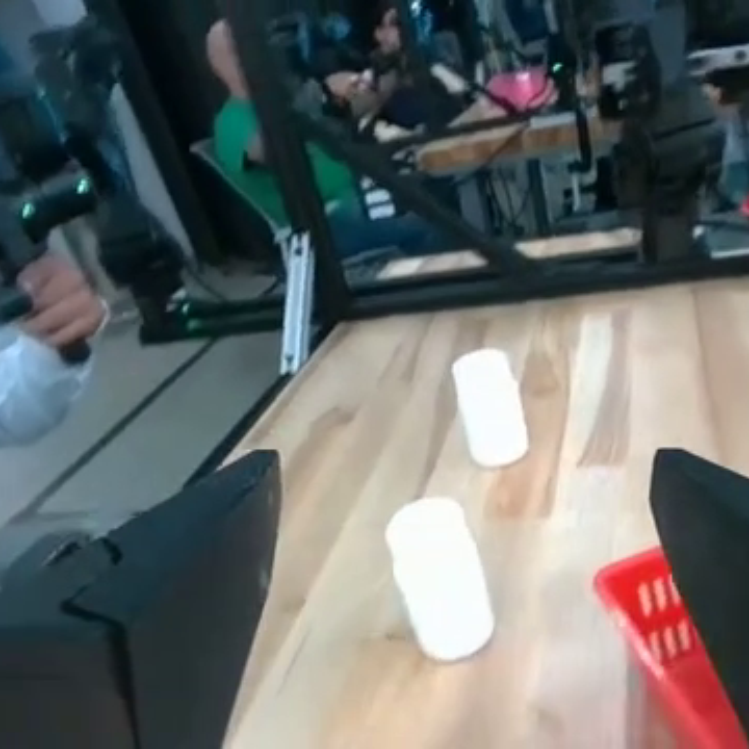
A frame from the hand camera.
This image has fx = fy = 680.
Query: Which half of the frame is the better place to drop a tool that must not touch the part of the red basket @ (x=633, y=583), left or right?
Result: left
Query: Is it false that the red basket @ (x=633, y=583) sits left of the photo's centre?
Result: yes
